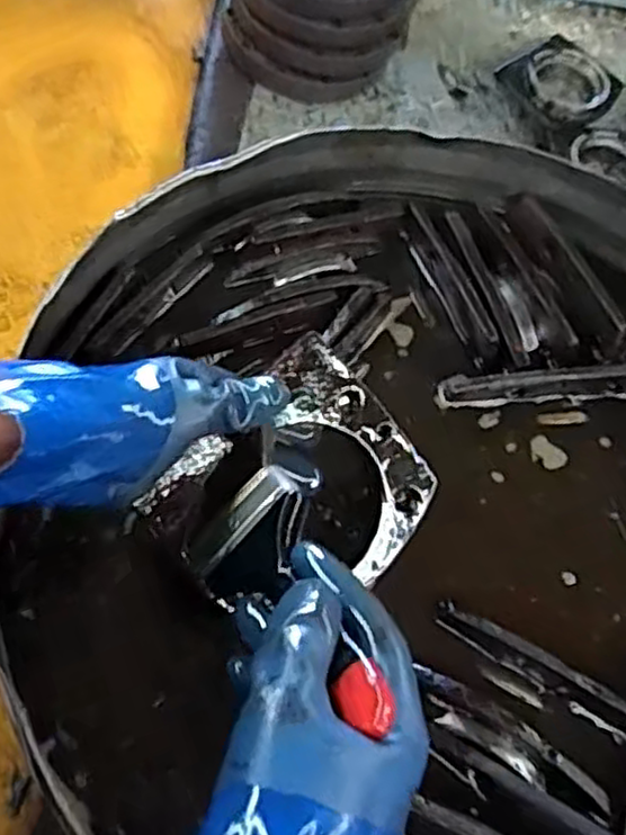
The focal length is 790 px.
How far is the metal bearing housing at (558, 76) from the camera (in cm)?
117.6
